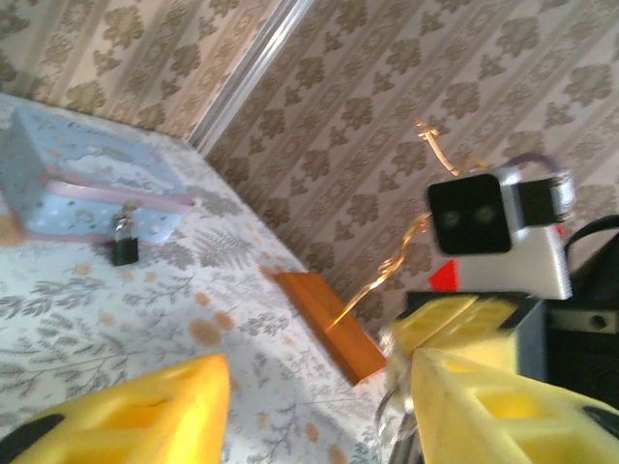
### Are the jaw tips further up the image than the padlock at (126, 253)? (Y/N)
N.

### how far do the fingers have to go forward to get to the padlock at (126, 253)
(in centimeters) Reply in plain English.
The forward distance from the fingertips along the approach axis to the padlock at (126, 253) is 29.3 centimeters.

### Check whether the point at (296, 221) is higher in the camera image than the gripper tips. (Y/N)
Y.

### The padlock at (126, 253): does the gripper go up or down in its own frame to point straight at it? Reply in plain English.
In the end effector's frame, the vertical direction toward the padlock at (126, 253) is down.

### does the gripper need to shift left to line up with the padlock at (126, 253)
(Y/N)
Y

